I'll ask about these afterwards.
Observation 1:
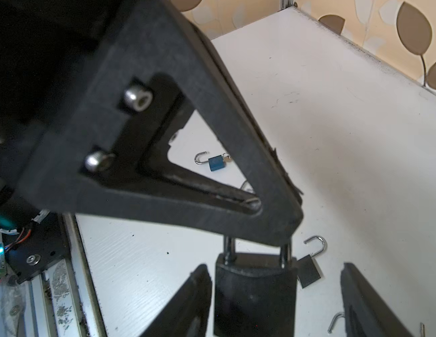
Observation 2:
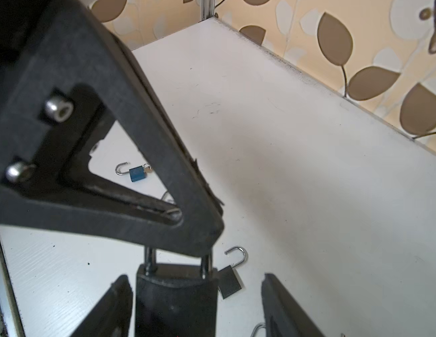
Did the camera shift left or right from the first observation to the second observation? right
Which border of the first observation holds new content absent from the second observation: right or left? left
